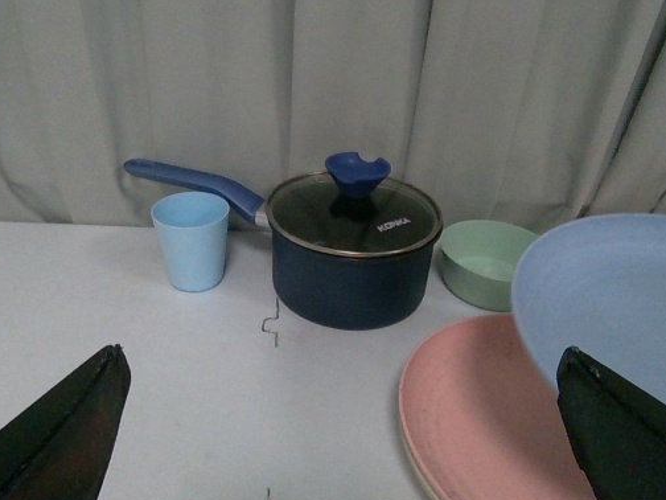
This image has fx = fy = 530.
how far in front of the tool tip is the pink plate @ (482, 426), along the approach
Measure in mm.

193 millimeters

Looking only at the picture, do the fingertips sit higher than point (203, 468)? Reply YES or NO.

YES

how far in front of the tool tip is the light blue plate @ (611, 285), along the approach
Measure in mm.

227 millimeters

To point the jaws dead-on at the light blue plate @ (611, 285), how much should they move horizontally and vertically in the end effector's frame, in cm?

22.4 centimeters right, 14.4 centimeters down

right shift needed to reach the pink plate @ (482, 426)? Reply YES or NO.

YES

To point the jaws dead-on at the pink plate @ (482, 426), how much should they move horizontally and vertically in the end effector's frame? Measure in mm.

141 millimeters right, 249 millimeters down

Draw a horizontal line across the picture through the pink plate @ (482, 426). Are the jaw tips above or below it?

above

